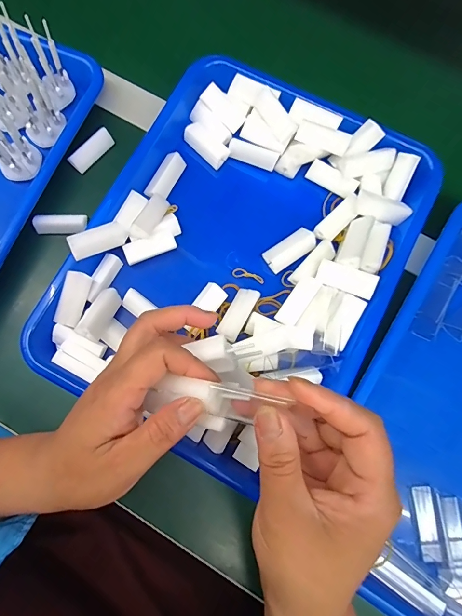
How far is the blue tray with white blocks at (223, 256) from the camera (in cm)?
32.7
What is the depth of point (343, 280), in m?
0.300
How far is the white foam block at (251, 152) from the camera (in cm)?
34.7
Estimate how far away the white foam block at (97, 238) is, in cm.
31.1
